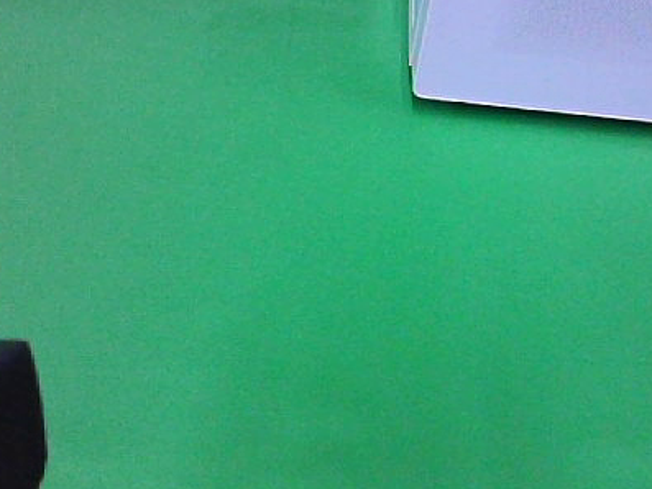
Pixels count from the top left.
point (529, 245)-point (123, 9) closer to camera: point (529, 245)
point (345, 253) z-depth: 45.3 cm
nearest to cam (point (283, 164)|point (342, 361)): point (342, 361)
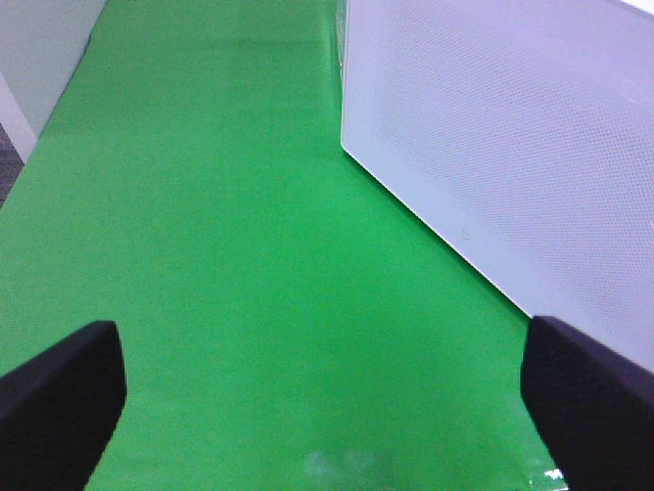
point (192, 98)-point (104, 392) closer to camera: point (104, 392)
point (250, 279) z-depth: 43.5 cm
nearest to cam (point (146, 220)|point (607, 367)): point (607, 367)
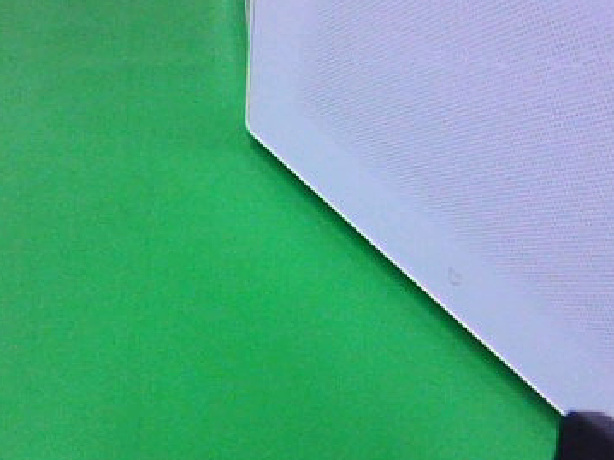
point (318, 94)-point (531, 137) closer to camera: point (531, 137)
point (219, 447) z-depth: 39.2 cm
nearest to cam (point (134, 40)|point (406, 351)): point (406, 351)
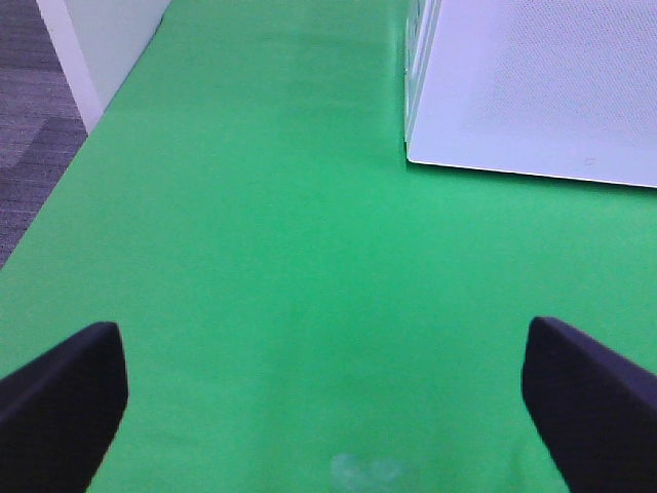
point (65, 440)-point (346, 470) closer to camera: point (65, 440)
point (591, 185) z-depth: 53.0 cm
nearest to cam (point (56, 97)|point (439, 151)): point (439, 151)
